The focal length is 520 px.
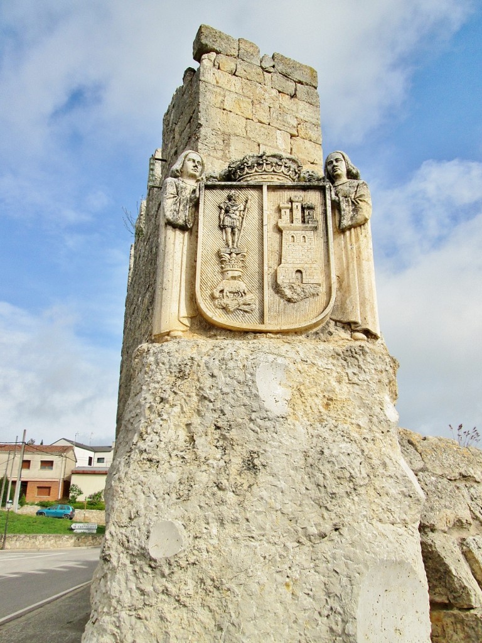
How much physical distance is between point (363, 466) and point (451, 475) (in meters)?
1.27

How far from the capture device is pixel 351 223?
307cm

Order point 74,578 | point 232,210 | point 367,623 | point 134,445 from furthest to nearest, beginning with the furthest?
point 74,578 → point 232,210 → point 134,445 → point 367,623

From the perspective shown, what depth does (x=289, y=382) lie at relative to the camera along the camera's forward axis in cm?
253

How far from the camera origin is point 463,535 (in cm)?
308

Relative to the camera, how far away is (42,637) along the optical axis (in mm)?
3594

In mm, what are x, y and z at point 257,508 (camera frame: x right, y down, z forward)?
(69, 800, 2230)

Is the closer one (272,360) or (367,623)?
(367,623)

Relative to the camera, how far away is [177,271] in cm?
296

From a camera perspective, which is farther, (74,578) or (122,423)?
(74,578)

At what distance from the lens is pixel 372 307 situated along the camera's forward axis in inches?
116

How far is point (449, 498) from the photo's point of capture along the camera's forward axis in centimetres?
316

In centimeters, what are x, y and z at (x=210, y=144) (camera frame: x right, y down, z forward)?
(-25, -146, 429)

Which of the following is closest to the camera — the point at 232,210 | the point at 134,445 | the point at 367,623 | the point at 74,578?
the point at 367,623

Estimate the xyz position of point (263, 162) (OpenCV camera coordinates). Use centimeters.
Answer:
(14, -100, 328)

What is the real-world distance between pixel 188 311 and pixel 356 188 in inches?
49.0

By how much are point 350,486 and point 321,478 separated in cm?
13

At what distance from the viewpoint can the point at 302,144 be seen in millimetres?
4723

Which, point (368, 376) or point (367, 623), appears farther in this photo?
point (368, 376)

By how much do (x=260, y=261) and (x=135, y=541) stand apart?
5.17 feet

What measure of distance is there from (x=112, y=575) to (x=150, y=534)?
22cm

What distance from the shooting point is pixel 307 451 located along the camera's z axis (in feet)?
7.73

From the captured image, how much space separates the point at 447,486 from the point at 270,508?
5.03 ft
